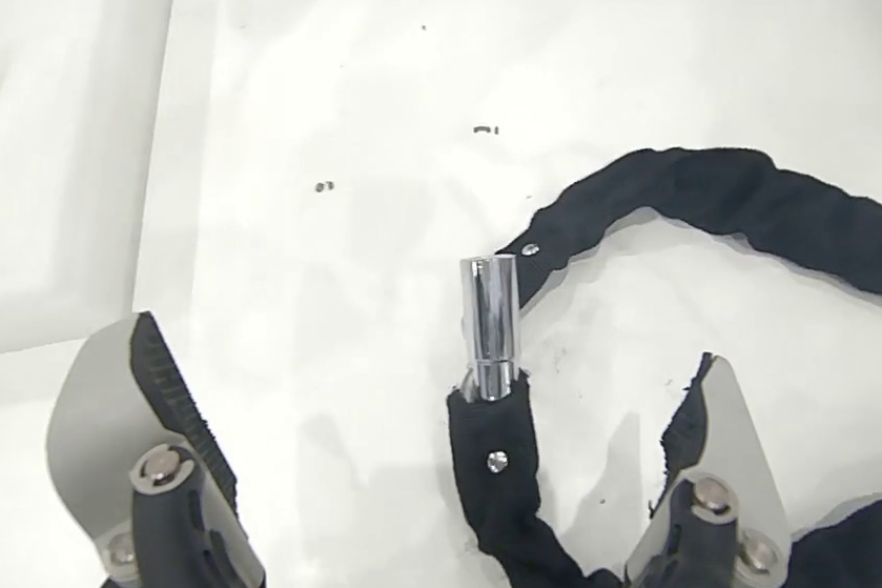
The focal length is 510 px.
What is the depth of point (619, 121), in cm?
22.4
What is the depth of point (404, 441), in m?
0.193
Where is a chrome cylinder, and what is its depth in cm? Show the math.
Pixel: (485, 278)
Opposite edges: (489, 257), (492, 400)
Apparent size = √((492 − 489)² + (400 − 257)²) = 143 px
True size ≈ 4.7 cm
Distance from the camera = focal length × true size ÷ apparent size = 510 × 4.7 ÷ 143 = 16.8 cm
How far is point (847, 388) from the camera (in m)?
0.171
